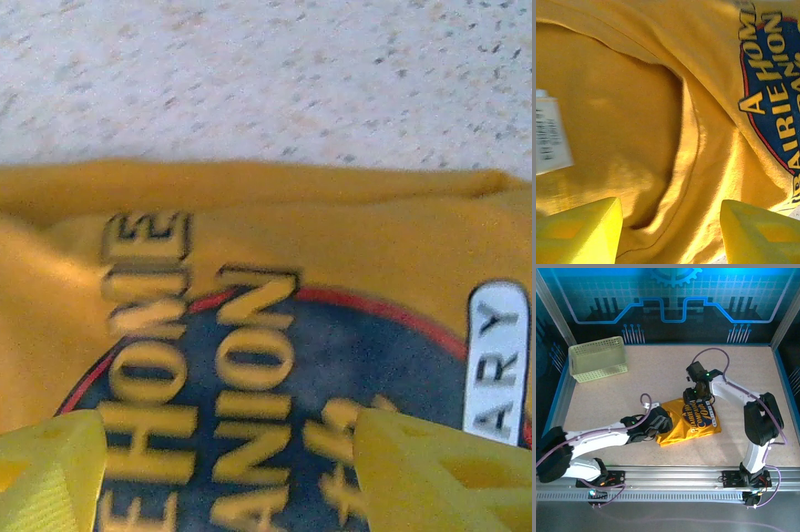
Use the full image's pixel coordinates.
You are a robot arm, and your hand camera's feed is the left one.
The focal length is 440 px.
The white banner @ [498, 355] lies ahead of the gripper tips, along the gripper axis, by 0.033 m.
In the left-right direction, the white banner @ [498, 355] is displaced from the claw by 0.078 m right.
